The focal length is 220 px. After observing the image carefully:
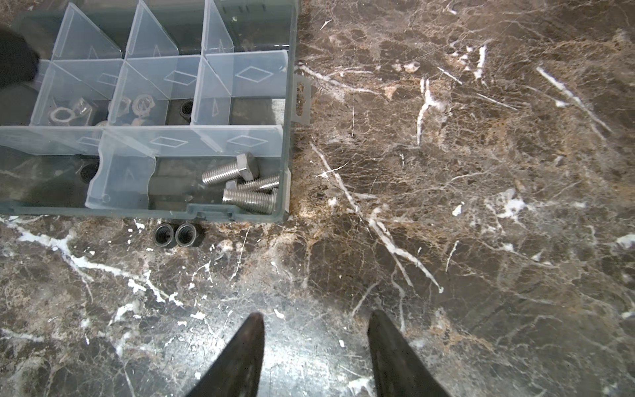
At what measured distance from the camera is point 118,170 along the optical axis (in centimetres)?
19.0

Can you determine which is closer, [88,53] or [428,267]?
[428,267]

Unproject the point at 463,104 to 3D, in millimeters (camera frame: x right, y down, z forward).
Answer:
(146, -85, 223)

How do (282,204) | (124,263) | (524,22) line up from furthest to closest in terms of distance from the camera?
(524,22) → (124,263) → (282,204)

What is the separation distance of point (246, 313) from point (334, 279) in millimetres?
82

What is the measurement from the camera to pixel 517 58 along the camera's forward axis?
0.230 m

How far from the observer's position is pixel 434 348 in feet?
0.589

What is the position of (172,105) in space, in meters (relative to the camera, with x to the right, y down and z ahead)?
(-0.160, -0.093, 0.248)

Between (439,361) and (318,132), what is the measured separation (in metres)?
0.214

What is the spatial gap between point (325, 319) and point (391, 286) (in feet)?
0.205

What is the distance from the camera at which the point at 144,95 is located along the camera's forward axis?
215 mm

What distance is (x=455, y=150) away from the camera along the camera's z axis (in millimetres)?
214

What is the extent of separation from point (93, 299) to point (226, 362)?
0.781 ft

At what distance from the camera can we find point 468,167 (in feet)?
0.686

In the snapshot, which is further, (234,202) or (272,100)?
(272,100)

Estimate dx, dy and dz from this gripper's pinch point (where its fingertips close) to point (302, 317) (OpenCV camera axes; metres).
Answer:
(-0.012, 0.048, 0.098)

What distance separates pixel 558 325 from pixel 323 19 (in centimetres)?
35.2

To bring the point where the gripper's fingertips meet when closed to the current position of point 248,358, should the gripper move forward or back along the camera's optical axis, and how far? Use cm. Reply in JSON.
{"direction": "back", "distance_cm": 1.9}

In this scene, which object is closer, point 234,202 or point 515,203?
point 234,202

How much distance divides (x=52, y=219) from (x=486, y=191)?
430 mm

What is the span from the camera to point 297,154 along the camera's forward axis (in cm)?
22.6

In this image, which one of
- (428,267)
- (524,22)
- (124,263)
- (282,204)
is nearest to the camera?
(282,204)

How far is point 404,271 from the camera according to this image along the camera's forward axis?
19.4 cm

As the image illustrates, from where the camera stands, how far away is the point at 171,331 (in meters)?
0.198

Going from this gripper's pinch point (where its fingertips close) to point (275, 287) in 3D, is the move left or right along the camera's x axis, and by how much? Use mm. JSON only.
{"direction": "left", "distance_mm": 36}

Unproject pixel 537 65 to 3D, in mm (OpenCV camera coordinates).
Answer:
(224, -124, 226)

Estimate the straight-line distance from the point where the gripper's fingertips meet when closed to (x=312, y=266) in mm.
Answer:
107
